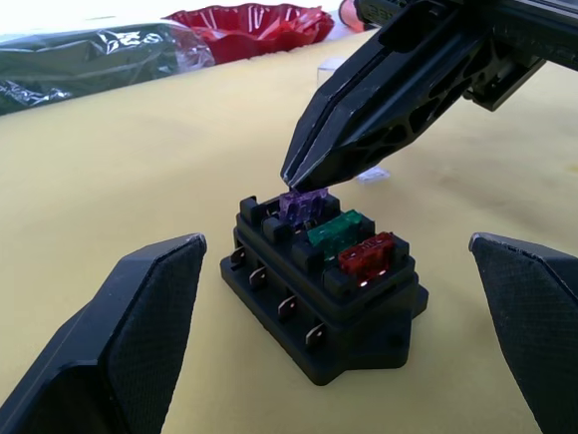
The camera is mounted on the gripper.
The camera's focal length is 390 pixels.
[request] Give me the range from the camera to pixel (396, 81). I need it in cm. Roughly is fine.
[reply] 12 centimeters
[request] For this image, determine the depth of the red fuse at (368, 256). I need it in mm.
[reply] 121 millimeters
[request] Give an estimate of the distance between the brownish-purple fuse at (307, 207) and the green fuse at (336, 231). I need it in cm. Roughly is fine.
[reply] 2 centimeters
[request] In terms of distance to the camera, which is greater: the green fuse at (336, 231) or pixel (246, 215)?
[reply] Pixel (246, 215)
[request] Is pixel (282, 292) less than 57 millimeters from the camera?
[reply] Nope
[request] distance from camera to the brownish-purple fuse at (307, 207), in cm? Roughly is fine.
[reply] 14 centimeters
